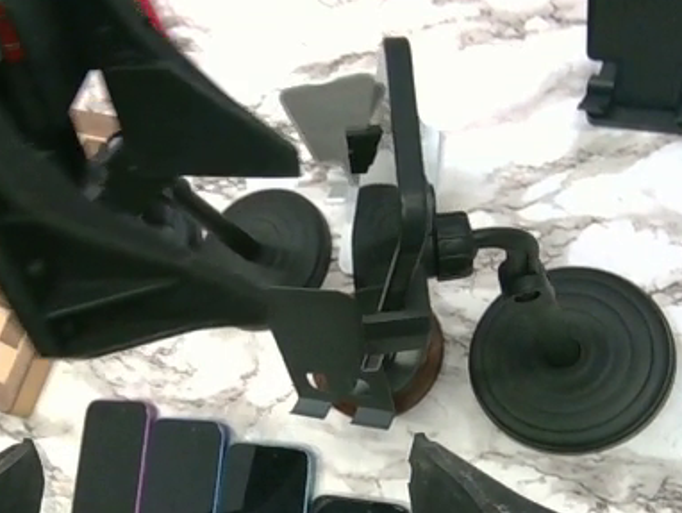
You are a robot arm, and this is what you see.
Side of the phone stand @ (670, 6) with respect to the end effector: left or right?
Right.
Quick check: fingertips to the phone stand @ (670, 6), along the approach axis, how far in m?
0.29 metres.
